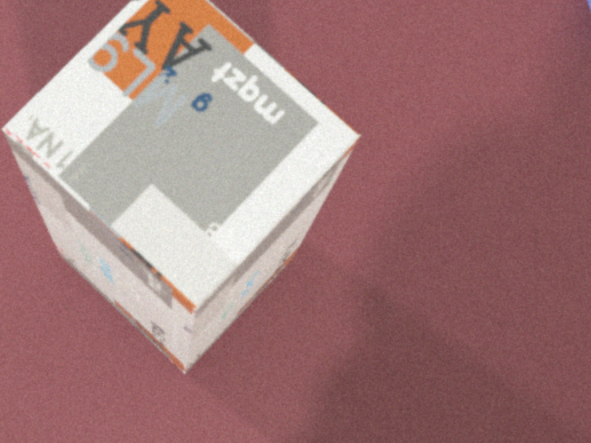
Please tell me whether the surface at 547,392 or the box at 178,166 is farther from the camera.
The surface at 547,392

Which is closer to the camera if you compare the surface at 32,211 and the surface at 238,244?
The surface at 238,244

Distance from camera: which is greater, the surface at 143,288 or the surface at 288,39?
The surface at 288,39

